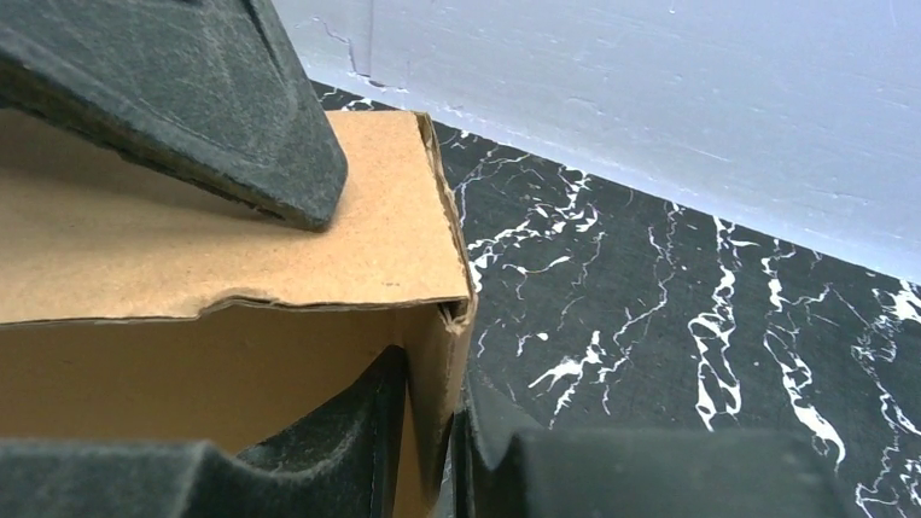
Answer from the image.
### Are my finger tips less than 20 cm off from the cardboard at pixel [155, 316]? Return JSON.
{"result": true}

